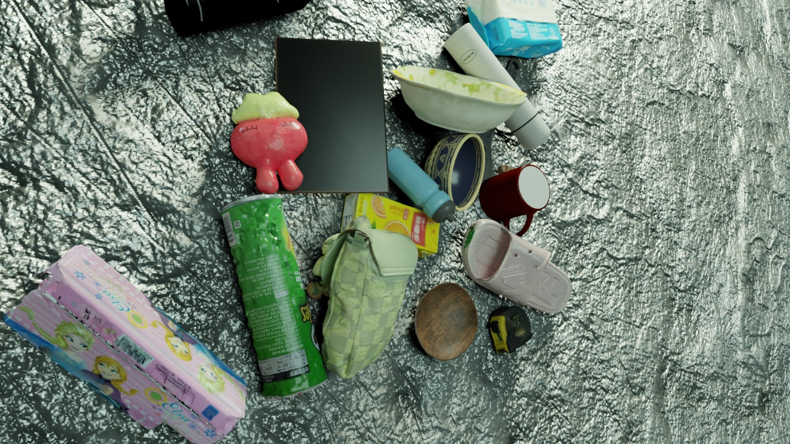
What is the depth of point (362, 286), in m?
0.63
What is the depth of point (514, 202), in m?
0.85
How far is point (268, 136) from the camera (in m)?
0.66
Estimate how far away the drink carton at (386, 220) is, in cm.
76.9
